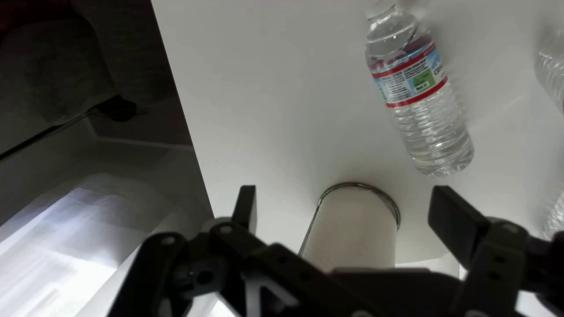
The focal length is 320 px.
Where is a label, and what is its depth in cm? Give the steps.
Location: (408, 82)
Edges: (404, 63), (422, 99)
Size in pixels = √((422 - 404)² + (99 - 63)²) = 40 px
Real size ≈ 4.0 cm
Distance from the camera = focal length × real size / size in pixels = 320 × 4.0 / 40 = 32.0 cm
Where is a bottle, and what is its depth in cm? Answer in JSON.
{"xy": [404, 62], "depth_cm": 30.4}
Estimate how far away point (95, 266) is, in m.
0.94
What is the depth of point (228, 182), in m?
0.57
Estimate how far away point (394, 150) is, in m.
0.43
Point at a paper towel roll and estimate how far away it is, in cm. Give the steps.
Location: (349, 241)
Edges: (311, 223), (396, 234)
Size in pixels = √((396 - 311)² + (234 - 223)²) = 86 px
Real size ≈ 11.9 cm
Distance from the camera = focal length × real size / size in pixels = 320 × 11.9 / 86 = 44.3 cm
